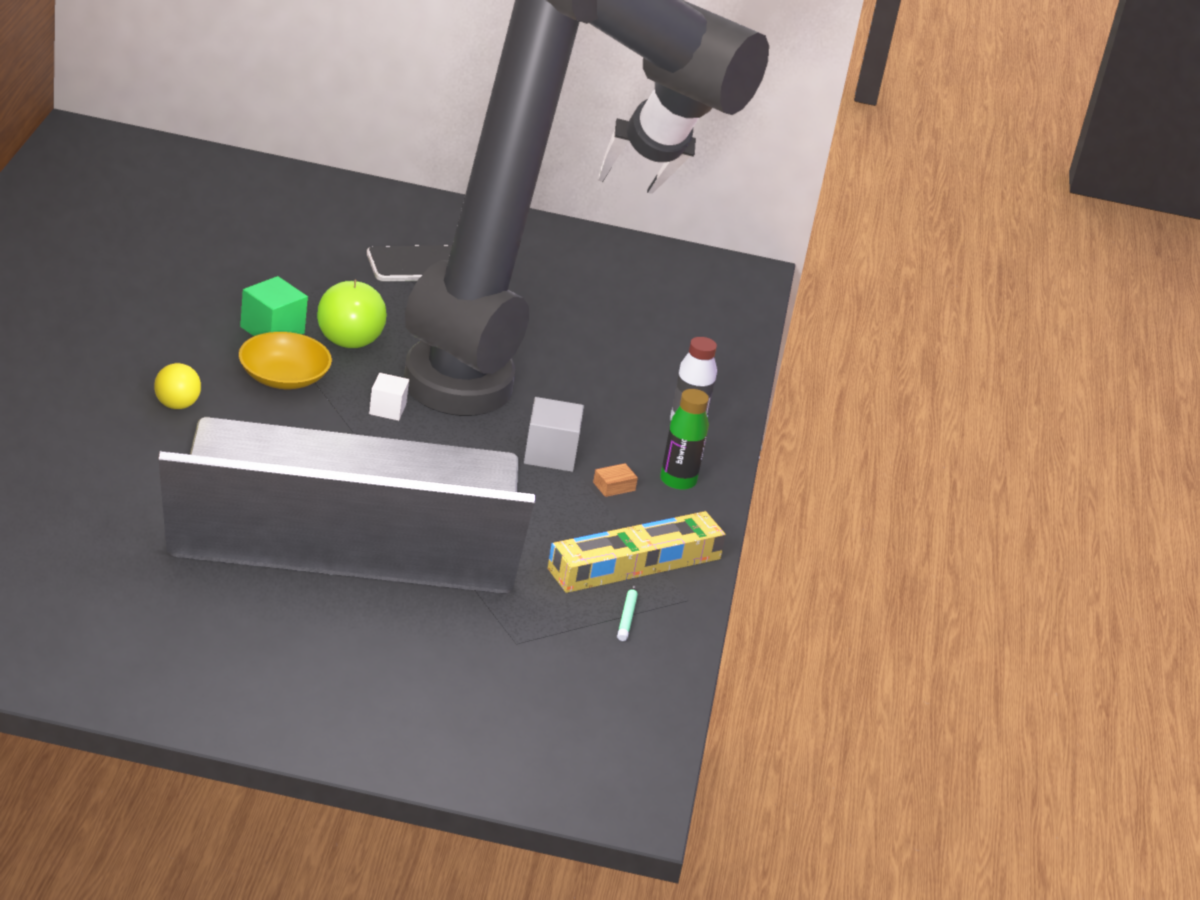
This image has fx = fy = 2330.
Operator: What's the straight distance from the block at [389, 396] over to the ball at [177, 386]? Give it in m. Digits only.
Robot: 0.24
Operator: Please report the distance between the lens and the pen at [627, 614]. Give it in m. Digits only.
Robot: 2.39
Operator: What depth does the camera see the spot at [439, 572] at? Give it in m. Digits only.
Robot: 2.37
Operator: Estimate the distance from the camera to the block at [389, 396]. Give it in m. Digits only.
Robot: 2.62
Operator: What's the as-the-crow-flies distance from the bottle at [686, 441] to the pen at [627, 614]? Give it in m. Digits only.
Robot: 0.26
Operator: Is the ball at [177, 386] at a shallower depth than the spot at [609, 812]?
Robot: no
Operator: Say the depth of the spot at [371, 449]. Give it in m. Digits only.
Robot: 2.56
